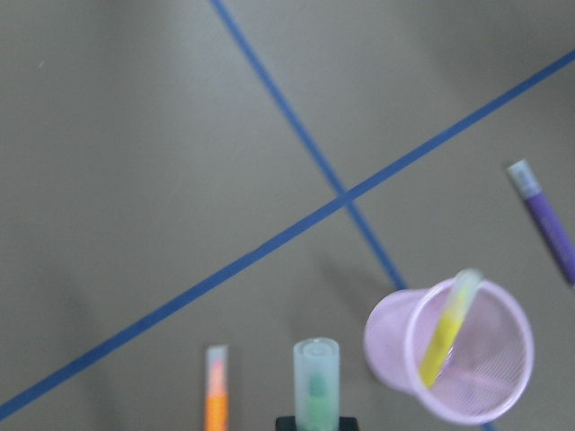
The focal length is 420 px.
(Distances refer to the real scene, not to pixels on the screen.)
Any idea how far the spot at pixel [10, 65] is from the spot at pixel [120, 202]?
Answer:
Estimated: 162 mm.
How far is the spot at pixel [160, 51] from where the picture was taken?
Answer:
393 mm, roughly.
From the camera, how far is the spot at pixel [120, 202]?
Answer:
That's 360 mm.
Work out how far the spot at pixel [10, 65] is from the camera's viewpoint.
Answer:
The camera is 371 mm from the spot at pixel [10, 65].
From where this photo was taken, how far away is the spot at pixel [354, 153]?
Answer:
The camera is 399 mm from the spot at pixel [354, 153].
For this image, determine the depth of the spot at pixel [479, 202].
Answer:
Roughly 407 mm from the viewpoint.
